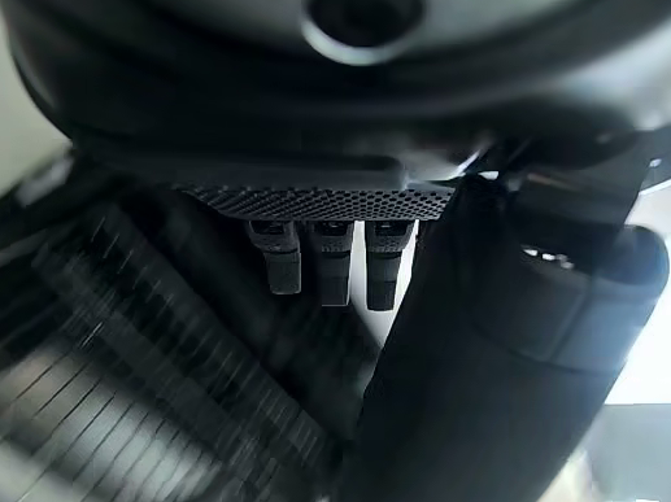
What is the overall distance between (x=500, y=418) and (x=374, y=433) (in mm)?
29

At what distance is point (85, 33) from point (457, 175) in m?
0.054

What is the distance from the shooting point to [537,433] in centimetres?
6.1

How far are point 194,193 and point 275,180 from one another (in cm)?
3.3

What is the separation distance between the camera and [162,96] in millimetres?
59

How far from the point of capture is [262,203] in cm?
9.7

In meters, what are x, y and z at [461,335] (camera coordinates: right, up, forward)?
(0.021, -0.014, 0.062)

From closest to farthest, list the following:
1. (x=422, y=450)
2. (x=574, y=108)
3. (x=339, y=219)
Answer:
1. (x=574, y=108)
2. (x=422, y=450)
3. (x=339, y=219)

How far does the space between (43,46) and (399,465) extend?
8.8cm

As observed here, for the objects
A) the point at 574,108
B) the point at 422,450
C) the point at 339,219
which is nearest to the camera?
the point at 574,108

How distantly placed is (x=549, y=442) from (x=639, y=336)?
23 millimetres

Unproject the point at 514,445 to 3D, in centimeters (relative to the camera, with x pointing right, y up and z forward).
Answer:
(3.1, -3.3, 6.3)

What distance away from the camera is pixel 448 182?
7.1 cm

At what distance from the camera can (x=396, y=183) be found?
0.210 feet

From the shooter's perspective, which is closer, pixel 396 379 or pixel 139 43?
pixel 139 43

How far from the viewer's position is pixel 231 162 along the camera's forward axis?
0.211ft

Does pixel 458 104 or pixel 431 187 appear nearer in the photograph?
pixel 458 104

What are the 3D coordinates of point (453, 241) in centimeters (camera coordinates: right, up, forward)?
(2.0, 0.1, 6.4)

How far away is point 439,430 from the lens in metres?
0.068

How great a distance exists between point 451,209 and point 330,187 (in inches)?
0.84

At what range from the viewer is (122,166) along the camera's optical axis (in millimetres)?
69

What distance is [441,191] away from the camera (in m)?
0.081
